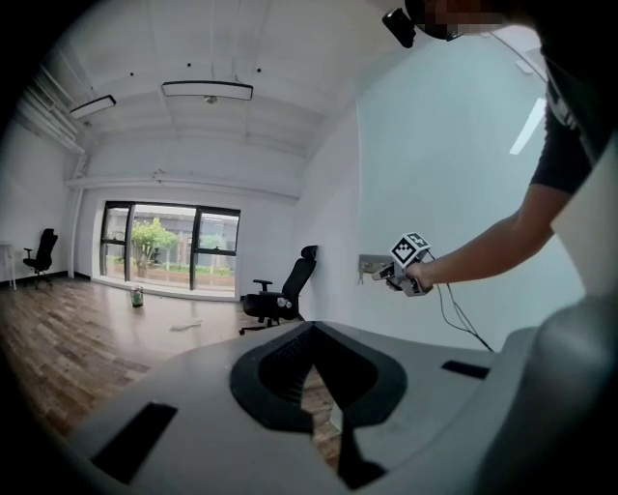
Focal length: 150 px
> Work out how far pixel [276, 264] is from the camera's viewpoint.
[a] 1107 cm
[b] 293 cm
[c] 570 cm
b
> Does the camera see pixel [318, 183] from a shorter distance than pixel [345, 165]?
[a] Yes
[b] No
b
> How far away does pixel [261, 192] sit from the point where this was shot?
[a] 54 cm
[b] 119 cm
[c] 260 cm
c
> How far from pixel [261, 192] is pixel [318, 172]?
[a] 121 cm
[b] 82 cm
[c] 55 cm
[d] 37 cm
a
